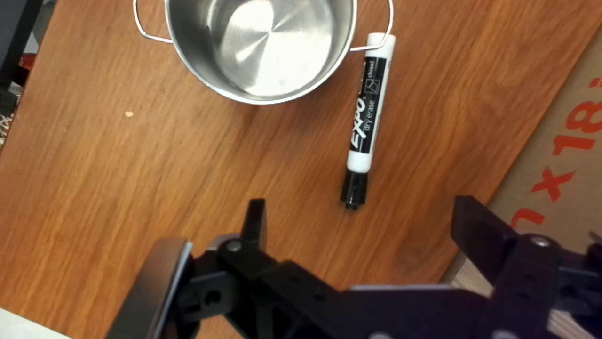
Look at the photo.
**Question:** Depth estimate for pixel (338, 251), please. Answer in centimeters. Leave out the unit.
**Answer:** 26.4

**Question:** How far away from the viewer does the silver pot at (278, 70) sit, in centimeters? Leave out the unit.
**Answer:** 23.5

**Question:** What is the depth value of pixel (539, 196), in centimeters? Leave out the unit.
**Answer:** 22.1

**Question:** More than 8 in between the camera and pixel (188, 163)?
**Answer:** yes

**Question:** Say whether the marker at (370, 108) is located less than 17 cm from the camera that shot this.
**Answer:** no

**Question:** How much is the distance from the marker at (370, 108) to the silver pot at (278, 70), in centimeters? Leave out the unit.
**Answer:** 6.8

